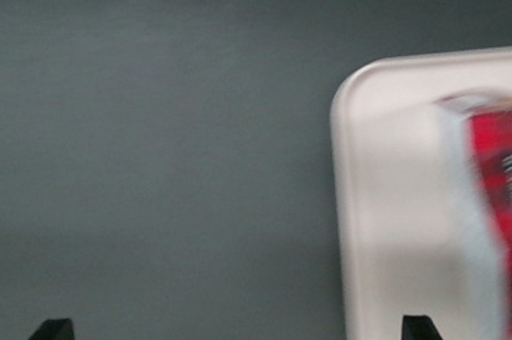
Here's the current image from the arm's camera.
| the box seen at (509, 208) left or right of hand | right |
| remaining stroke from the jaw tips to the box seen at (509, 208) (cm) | 13.3 |
